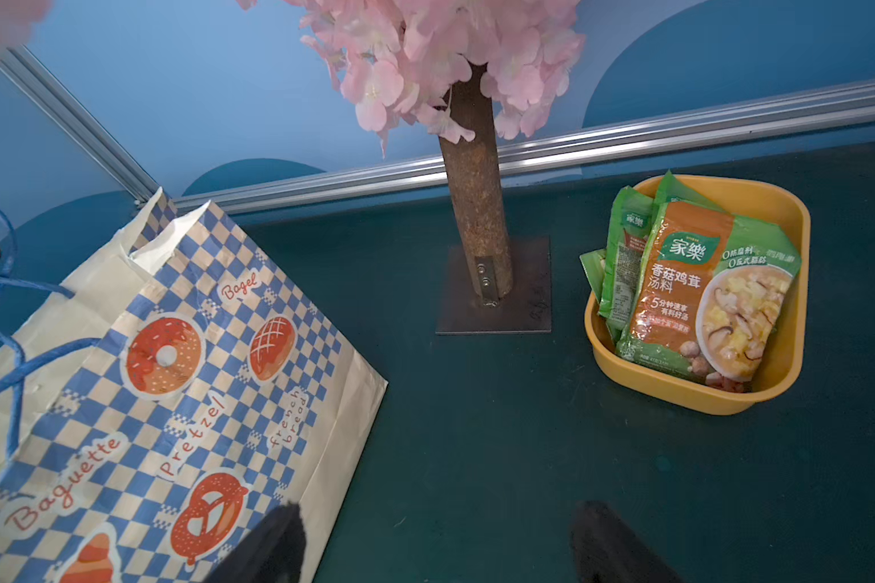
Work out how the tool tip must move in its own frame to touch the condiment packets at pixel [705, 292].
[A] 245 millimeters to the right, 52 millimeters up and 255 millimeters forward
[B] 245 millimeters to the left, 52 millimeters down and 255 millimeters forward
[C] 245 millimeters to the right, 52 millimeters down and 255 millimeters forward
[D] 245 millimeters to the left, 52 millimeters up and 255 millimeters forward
[C] 245 millimeters to the right, 52 millimeters down and 255 millimeters forward
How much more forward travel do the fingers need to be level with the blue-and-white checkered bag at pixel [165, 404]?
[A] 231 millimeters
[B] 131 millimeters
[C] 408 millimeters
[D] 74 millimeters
[B] 131 millimeters
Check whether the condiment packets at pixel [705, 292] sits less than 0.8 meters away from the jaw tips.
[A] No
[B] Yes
[B] Yes
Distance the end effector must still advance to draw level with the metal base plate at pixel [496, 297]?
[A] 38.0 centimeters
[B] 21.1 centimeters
[A] 38.0 centimeters
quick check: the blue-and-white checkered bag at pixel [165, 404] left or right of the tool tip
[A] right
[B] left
[B] left
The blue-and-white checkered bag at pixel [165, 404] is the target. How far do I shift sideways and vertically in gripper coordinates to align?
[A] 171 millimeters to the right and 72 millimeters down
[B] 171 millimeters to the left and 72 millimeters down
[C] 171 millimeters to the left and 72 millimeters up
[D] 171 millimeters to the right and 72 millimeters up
[B] 171 millimeters to the left and 72 millimeters down
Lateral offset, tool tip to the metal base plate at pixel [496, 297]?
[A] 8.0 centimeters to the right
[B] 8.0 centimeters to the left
[A] 8.0 centimeters to the right
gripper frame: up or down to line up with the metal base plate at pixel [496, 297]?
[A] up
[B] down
[B] down
